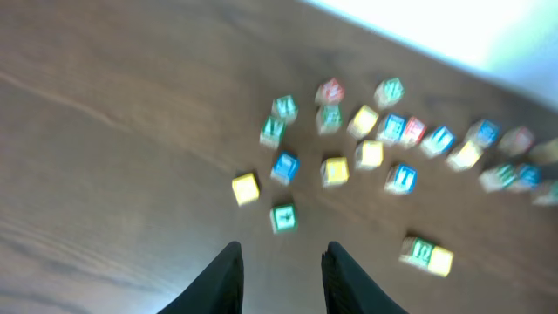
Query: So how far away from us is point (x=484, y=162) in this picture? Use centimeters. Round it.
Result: 49cm or so.
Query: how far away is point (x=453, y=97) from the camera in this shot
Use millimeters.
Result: The camera is 514mm from point (x=453, y=97).
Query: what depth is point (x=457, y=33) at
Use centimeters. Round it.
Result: 48cm.
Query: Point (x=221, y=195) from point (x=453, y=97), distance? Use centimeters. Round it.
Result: roughly 45cm
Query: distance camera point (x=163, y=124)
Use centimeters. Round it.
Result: Depth: 42cm.
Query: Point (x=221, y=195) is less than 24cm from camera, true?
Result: no
